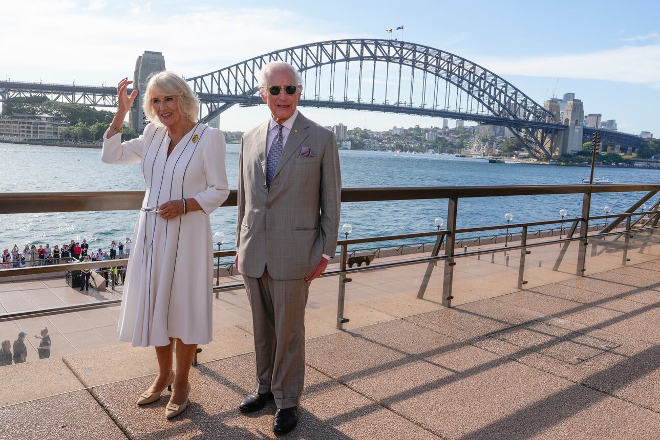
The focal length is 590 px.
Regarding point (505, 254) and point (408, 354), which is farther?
point (505, 254)

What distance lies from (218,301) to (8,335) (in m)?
0.85

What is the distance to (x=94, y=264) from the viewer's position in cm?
213

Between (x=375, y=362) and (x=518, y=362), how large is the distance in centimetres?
65

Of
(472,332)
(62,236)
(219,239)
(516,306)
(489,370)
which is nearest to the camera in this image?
(489,370)

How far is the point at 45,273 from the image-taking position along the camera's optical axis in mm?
2025

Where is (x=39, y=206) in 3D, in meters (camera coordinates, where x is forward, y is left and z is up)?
(1.90, 0.94, 0.04)

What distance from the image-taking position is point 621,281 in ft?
14.2

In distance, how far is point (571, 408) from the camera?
2.18m

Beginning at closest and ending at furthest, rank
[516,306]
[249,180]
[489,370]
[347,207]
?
[249,180] < [489,370] < [516,306] < [347,207]

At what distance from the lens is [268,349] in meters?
2.13

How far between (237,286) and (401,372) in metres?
0.79

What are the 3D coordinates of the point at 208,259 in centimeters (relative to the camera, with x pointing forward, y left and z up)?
(198, 41, -13)

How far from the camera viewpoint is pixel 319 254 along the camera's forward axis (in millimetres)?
1983

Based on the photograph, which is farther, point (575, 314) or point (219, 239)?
point (219, 239)

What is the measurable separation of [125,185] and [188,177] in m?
53.8

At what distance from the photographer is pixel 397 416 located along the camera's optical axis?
205cm

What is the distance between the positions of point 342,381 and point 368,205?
49.6 m

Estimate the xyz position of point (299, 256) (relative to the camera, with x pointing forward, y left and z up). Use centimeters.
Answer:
(195, 10, -12)

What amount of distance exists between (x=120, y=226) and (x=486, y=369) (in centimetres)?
3724

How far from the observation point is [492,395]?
7.40ft

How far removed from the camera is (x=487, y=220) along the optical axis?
155 ft

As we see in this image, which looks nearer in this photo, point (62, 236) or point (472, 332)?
point (472, 332)
